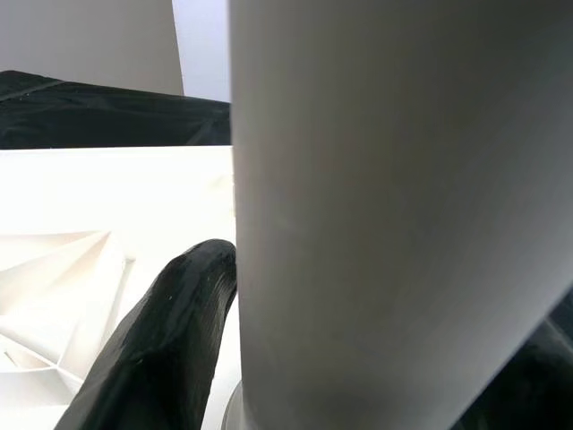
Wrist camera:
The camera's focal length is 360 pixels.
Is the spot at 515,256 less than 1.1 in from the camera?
no
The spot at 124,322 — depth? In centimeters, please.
6.4 cm or so.
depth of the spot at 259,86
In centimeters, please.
5.0 cm, roughly.
